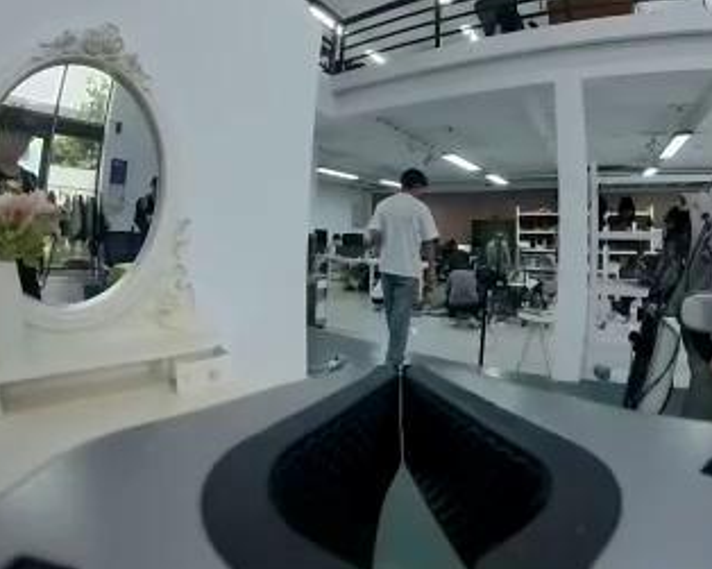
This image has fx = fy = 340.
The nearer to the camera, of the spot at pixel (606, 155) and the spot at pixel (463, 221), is the spot at pixel (606, 155).
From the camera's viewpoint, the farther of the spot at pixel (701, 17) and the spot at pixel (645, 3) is the spot at pixel (645, 3).
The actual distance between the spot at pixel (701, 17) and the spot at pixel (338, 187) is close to 4.65 m.
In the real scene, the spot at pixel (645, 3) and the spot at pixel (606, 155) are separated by 1.97 m, point to point.
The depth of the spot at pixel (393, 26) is 3.05 m.
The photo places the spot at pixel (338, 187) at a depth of 4.91 m.
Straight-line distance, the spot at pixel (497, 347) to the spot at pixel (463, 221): 2.31 m.
